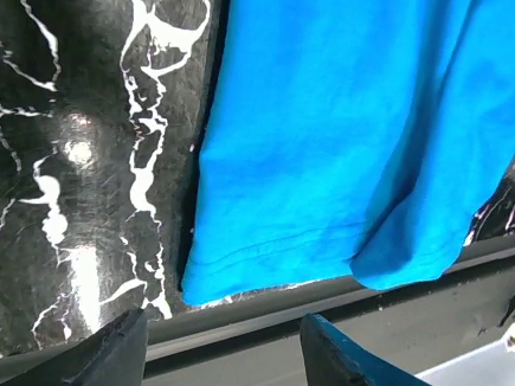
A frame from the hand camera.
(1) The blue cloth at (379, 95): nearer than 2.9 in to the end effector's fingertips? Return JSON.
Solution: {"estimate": false}
